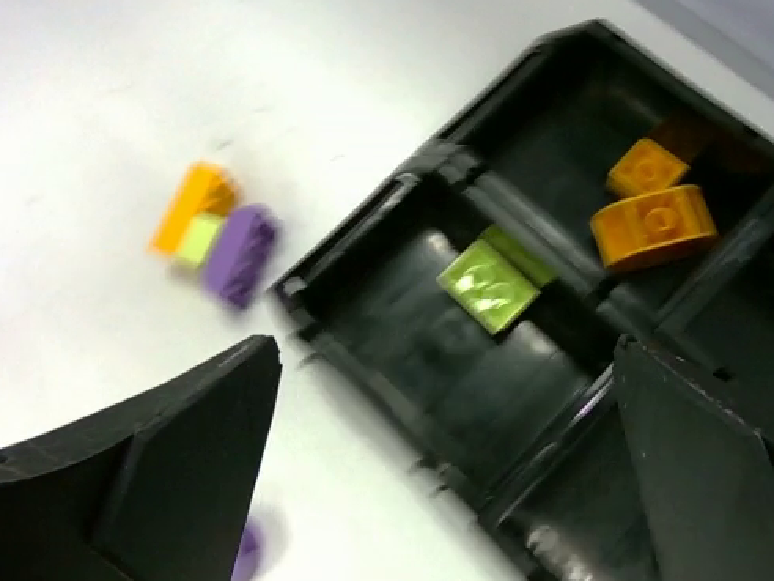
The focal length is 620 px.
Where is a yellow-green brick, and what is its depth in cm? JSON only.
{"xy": [205, 225], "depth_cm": 38.1}
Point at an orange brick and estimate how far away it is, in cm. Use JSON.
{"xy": [653, 229], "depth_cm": 34.5}
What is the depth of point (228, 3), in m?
0.476
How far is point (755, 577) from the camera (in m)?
0.079
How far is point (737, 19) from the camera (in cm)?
42.4
